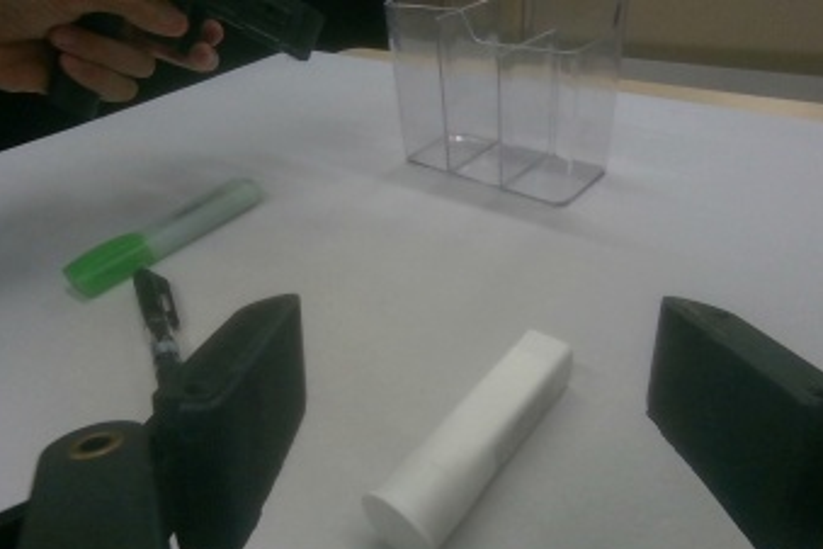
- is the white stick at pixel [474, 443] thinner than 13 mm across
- No.
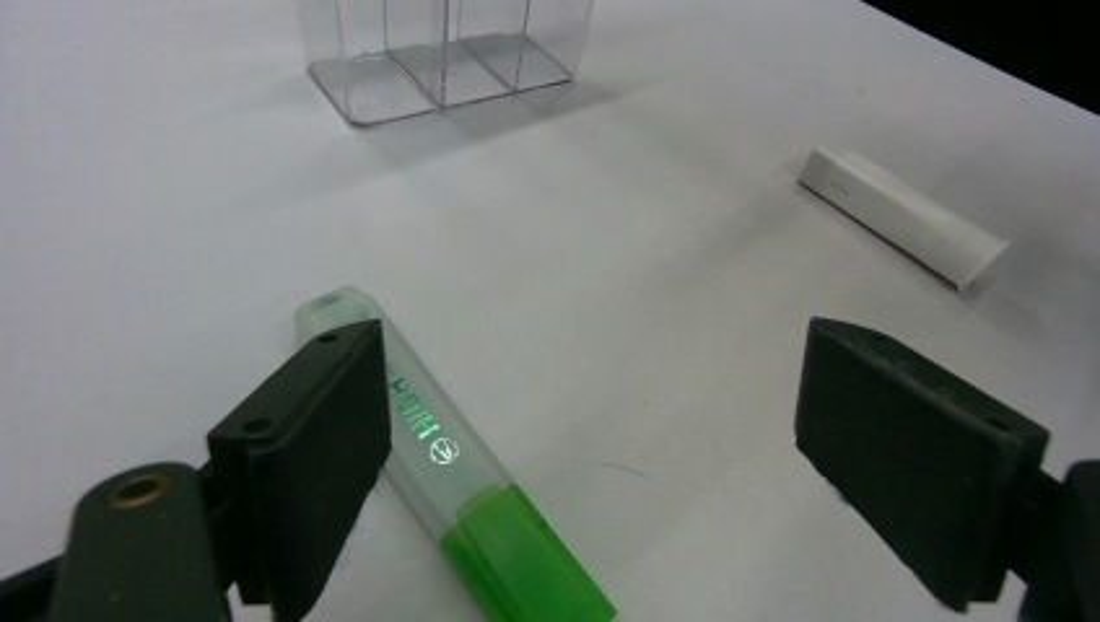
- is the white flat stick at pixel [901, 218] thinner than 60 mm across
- Yes.
